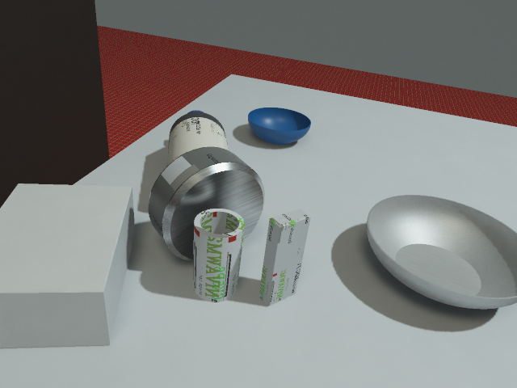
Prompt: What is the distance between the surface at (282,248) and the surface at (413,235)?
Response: Roughly 16.0 cm.

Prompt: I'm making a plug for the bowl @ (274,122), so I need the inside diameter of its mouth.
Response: Roughly 7.9 cm.

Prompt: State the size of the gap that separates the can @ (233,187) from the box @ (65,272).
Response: Roughly 1.5 cm.

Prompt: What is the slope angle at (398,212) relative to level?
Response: Roughly 52°.

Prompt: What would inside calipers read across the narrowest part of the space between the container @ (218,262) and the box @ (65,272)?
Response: Roughly 4.8 cm.

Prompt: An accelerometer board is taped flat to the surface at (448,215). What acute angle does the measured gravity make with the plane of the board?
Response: Roughly 34°.

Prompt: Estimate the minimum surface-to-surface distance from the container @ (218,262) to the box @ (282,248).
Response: Roughly 1.6 cm.

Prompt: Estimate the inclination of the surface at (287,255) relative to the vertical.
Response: Roughly 0°.

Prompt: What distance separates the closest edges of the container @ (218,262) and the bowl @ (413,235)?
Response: Roughly 10.0 cm.

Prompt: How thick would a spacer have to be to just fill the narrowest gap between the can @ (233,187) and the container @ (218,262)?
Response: Roughly 0.6 cm.

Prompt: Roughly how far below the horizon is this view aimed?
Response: Roughly 31°.

